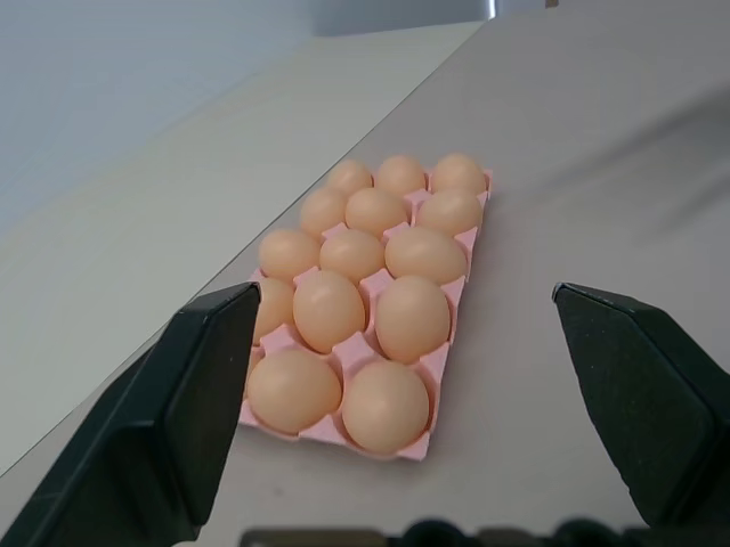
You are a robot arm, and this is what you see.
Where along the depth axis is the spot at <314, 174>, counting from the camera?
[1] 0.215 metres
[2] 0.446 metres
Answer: 2
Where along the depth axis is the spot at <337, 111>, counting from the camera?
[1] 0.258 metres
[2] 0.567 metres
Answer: 2
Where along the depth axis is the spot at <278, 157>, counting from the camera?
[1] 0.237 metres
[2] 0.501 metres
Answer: 2
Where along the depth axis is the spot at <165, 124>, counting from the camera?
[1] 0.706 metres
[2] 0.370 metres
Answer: 1
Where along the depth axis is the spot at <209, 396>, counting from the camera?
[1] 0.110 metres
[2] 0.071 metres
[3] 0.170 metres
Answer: 2
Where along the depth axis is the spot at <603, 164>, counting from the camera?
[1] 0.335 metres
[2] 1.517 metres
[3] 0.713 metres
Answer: 1
